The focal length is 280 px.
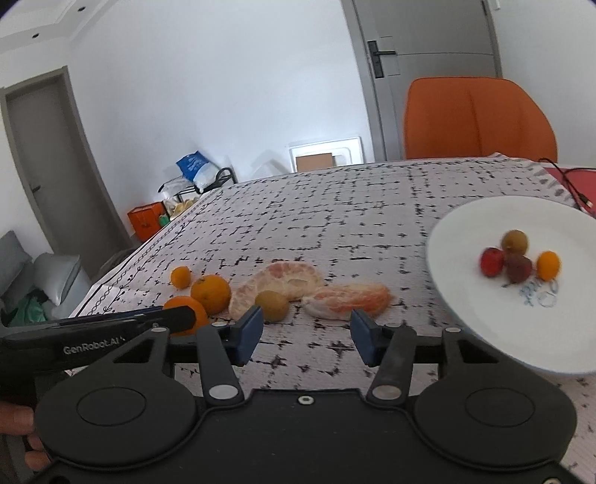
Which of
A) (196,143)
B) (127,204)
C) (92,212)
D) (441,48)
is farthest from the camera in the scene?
(127,204)

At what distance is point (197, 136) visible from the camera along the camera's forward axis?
1.855 metres

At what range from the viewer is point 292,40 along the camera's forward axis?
1.347 metres

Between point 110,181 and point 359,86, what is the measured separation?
246.6 cm

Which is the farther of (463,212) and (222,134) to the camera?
(222,134)

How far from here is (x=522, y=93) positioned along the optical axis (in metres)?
0.524

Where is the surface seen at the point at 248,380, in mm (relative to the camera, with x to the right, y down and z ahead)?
(-41, 96, 179)

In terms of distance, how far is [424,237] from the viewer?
0.888 feet

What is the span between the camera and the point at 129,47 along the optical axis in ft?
4.800

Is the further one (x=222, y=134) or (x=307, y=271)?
(x=222, y=134)

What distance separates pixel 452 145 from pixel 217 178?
155.1 cm

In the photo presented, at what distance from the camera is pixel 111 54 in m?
1.502

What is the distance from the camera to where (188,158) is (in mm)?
1820

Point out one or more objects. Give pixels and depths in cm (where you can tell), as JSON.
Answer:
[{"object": "peeled segment", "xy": [346, 298], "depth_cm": 20.1}, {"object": "white plate", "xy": [484, 324]}]

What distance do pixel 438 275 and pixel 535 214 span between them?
155 mm

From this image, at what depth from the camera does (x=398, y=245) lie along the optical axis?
27.1 cm

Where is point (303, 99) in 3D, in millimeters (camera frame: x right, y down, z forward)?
(-23, -912, 1565)

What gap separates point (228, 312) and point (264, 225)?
16.0 cm
